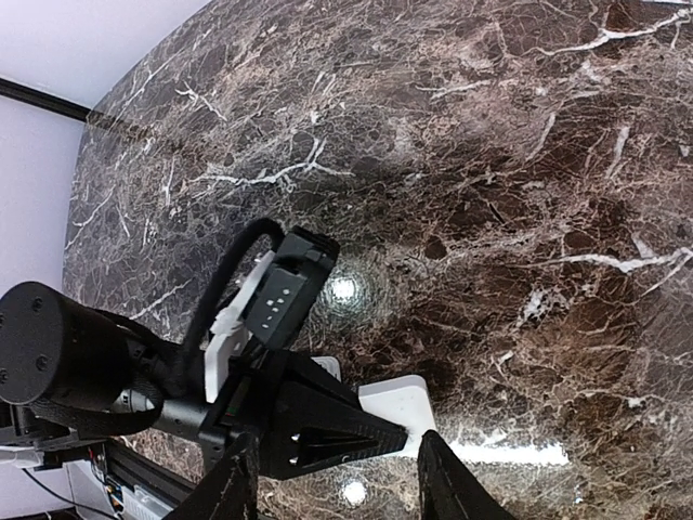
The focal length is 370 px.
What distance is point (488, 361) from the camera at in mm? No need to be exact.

221

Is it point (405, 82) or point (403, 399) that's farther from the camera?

point (405, 82)

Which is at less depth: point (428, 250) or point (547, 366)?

point (547, 366)

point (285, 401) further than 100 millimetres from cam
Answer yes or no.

Yes

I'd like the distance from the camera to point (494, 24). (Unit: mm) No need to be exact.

240

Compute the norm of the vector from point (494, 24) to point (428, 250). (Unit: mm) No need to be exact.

195

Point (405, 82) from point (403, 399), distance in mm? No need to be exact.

239

